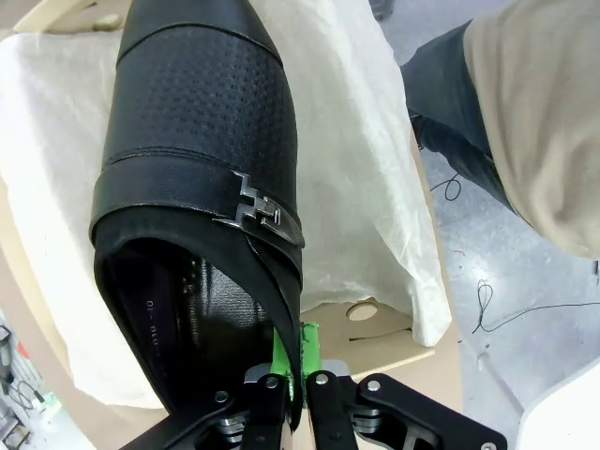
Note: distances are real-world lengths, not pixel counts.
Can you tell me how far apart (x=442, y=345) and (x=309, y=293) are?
0.530 ft

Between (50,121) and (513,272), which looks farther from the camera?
(513,272)

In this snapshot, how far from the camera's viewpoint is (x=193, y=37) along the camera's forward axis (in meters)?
0.114

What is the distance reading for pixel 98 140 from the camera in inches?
8.32

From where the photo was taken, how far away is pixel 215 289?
141 millimetres

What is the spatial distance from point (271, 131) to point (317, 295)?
222 millimetres

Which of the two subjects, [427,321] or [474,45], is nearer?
[427,321]

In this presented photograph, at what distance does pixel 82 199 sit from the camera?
0.643 feet

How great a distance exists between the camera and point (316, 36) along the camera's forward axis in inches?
6.18

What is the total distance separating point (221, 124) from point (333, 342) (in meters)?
0.197

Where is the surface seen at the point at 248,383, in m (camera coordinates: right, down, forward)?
(-0.016, 0.048, 0.100)

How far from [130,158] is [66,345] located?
37.6cm

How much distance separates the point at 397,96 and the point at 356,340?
0.174m

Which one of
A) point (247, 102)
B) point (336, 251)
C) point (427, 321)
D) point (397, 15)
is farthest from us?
point (397, 15)

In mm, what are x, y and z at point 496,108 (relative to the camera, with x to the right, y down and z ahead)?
(228, -144, 328)

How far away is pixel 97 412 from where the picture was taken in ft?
1.314

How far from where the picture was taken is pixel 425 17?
103.9cm

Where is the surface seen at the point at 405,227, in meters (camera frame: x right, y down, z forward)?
(0.058, -0.003, 0.180)

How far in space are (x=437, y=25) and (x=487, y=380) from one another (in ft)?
5.293

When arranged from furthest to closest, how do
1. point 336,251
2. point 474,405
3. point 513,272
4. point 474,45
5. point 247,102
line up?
point 474,405, point 513,272, point 474,45, point 336,251, point 247,102

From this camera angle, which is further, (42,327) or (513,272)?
(513,272)

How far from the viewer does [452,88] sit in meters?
0.416

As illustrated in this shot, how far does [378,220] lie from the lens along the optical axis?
18.2 cm
